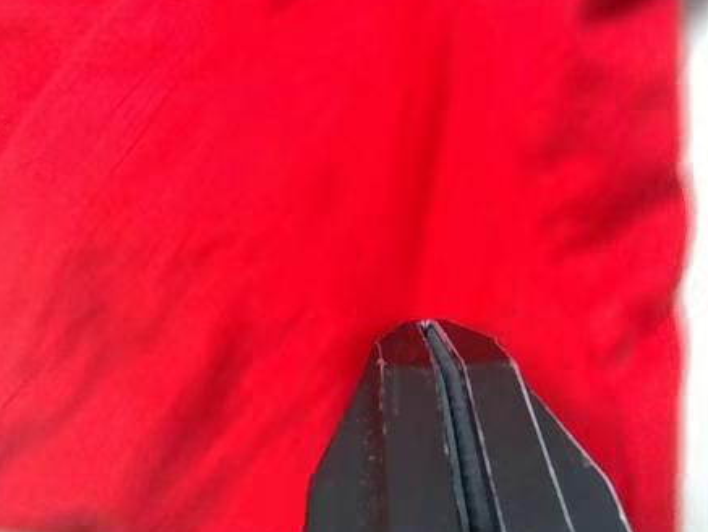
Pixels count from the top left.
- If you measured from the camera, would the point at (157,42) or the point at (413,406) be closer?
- the point at (413,406)
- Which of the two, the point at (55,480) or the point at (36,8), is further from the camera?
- the point at (36,8)
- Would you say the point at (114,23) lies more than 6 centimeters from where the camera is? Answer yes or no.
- yes
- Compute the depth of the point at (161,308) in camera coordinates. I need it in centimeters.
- about 9.6 centimeters
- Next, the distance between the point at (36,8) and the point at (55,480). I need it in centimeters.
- about 8.4 centimeters
